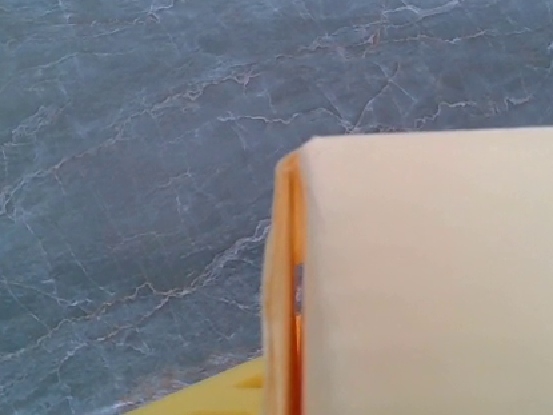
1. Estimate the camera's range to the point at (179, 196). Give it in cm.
About 21.0 centimeters from the camera.
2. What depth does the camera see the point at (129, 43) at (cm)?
23.4 centimeters from the camera.
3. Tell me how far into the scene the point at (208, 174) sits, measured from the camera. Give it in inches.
Its depth is about 8.5 inches.
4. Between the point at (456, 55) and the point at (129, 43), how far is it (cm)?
I'd say 15.6 centimeters.
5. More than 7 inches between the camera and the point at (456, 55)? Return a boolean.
True
